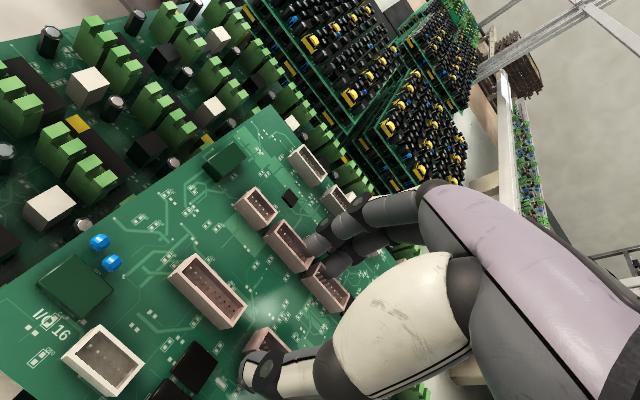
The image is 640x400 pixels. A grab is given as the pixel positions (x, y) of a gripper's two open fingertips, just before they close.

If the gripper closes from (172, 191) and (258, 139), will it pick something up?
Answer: Yes

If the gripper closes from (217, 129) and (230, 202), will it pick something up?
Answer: No

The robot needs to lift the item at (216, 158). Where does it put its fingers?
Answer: [[189, 196], [249, 138]]

